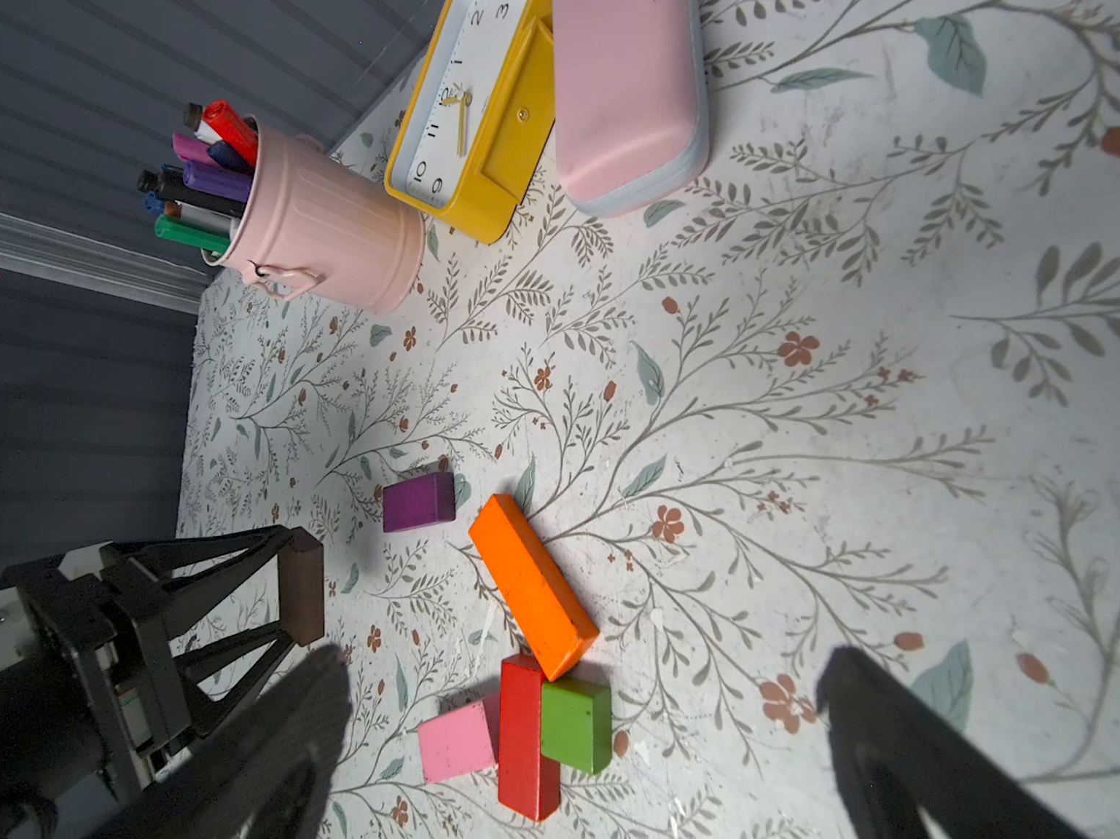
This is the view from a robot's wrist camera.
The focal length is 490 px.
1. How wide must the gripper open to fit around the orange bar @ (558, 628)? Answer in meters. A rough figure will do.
0.03 meters wide.
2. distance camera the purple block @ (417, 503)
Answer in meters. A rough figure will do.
Its depth is about 0.31 meters.
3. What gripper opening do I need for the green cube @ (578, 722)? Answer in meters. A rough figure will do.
roughly 0.03 meters
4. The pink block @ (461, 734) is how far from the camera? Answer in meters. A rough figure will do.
Looks like 0.26 meters.
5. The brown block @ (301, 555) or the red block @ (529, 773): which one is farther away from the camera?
I'd go with the brown block.
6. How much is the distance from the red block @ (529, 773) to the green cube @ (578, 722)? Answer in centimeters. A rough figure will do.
About 4 centimeters, straight-line.
